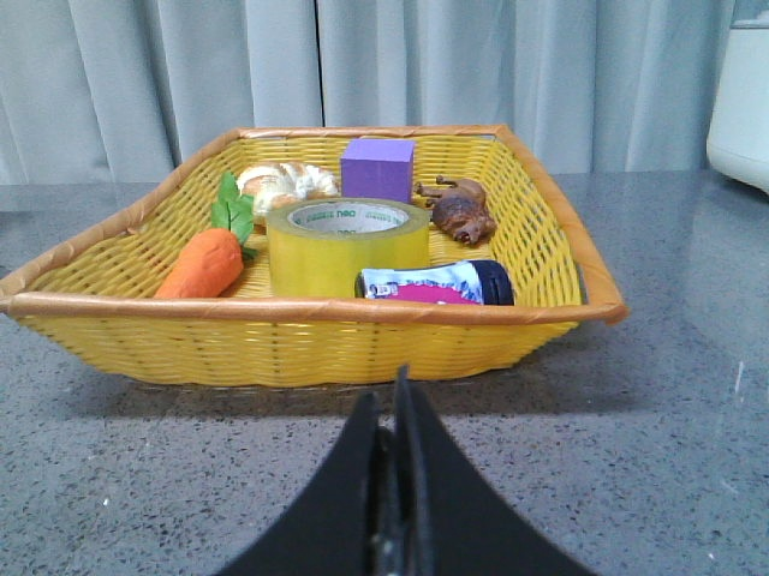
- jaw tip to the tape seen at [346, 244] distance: 10 inches
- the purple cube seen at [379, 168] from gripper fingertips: 16 inches
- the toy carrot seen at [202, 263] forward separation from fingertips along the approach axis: 10 inches
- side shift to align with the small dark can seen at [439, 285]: Right 1 inch
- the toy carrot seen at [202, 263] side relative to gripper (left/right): Left
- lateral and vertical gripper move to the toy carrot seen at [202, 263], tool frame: Left 5 inches and down 2 inches
